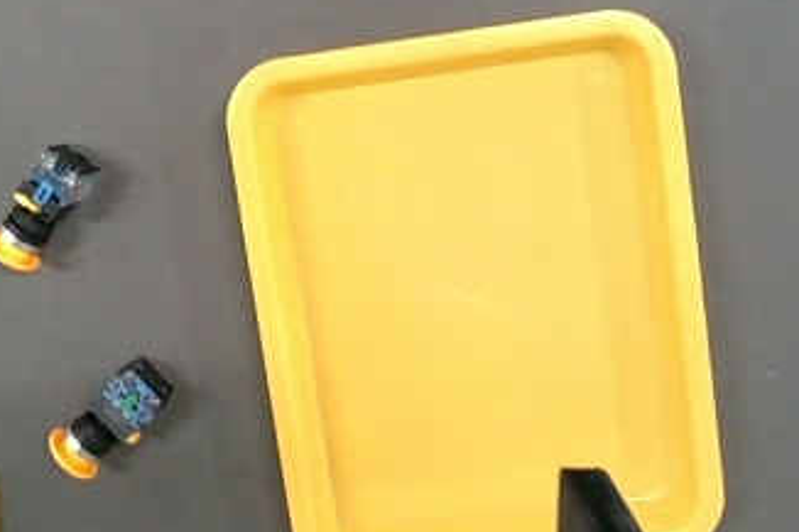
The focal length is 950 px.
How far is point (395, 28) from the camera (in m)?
0.590
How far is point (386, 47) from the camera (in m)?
0.569
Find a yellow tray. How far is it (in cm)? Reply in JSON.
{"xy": [466, 202], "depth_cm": 59.4}
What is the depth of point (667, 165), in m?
0.560
